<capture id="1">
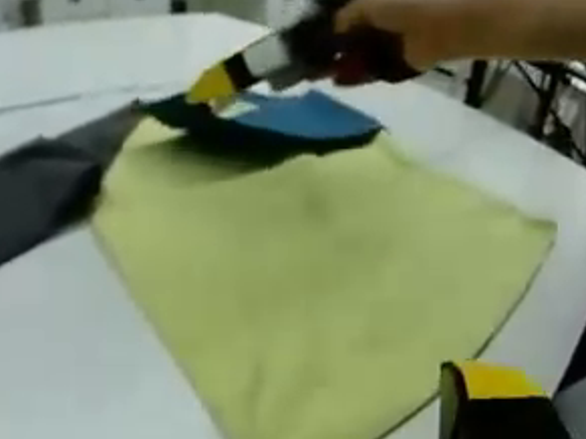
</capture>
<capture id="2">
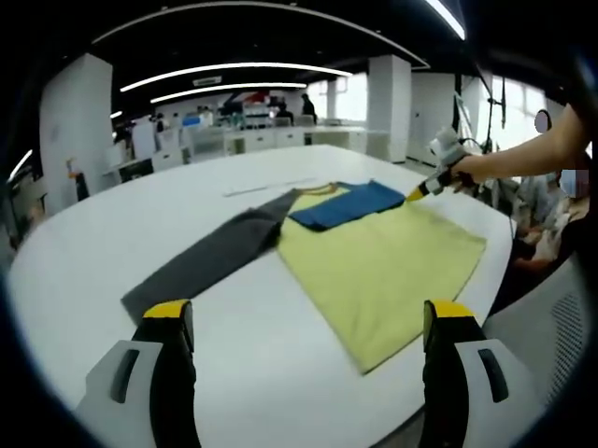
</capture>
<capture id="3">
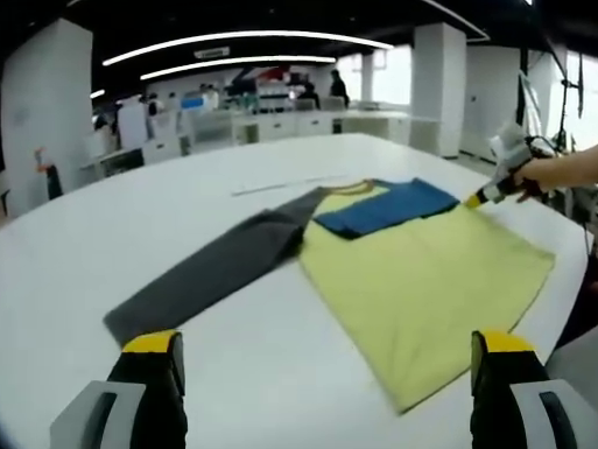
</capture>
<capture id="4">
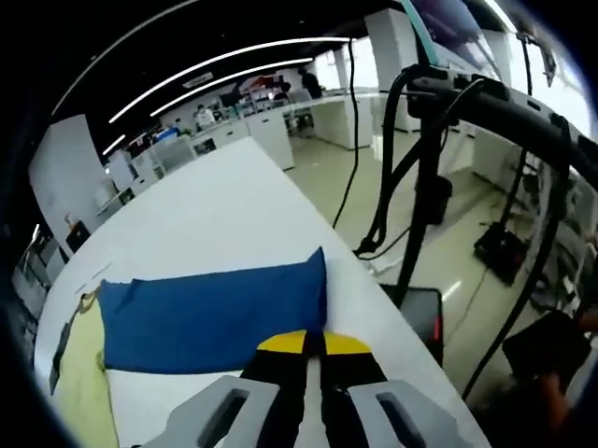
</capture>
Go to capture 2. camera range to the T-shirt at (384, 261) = 28 centimeters
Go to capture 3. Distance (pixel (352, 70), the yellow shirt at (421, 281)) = 707 centimeters
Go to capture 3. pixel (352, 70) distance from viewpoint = 574 centimeters
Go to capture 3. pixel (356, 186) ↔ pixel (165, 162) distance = 84 centimeters
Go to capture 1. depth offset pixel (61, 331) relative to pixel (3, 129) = -17 centimeters
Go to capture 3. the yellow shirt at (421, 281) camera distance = 26 centimeters
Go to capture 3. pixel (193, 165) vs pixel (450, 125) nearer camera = pixel (193, 165)
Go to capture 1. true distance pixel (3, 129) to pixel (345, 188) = 36 centimeters
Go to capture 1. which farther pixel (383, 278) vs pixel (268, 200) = pixel (268, 200)
